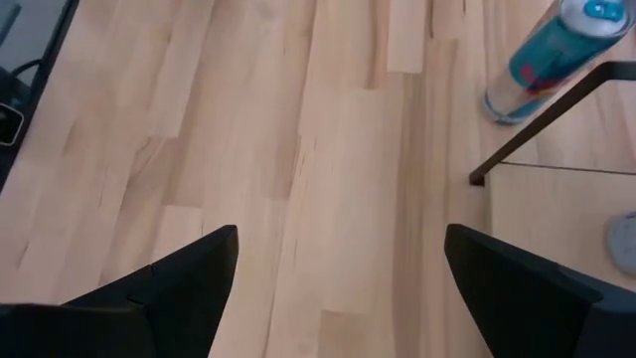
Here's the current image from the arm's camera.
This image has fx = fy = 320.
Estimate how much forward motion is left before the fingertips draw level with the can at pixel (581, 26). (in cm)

That'd be 15.1 centimetres.

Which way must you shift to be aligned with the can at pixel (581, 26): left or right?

The can at pixel (581, 26)? right.

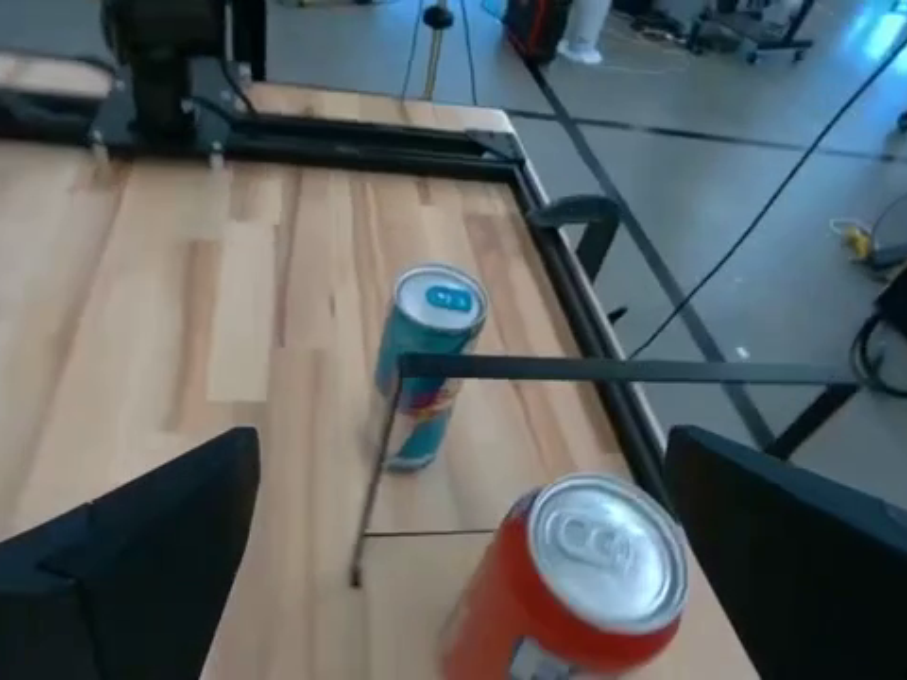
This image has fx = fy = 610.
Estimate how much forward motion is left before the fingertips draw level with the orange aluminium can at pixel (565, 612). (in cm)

That'd be 4.9 centimetres.

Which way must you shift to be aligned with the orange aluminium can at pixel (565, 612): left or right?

The orange aluminium can at pixel (565, 612)? right.

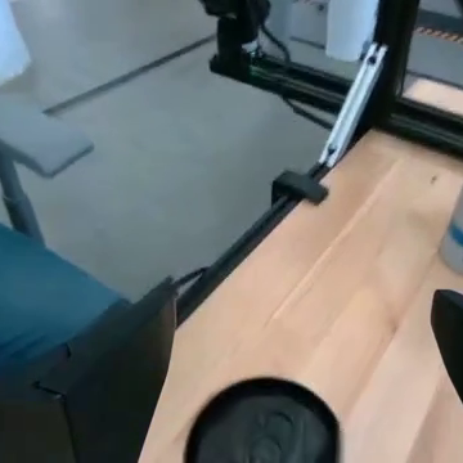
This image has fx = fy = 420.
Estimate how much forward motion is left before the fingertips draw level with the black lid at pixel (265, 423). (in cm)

That'd be 1.5 centimetres.

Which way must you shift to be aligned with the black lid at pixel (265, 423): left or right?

The black lid at pixel (265, 423)? left.

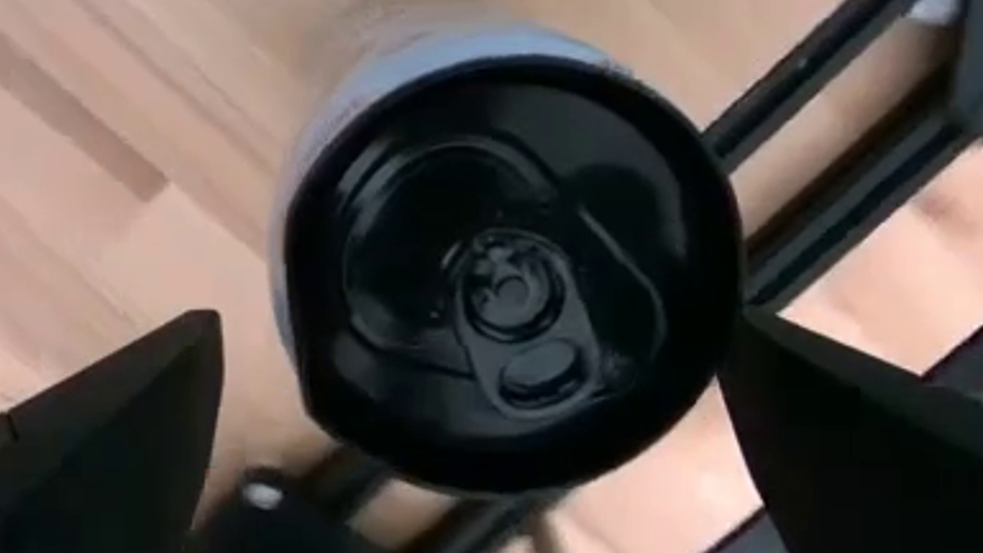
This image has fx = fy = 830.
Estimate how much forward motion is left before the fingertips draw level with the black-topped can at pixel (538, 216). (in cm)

That'd be 0.6 centimetres.

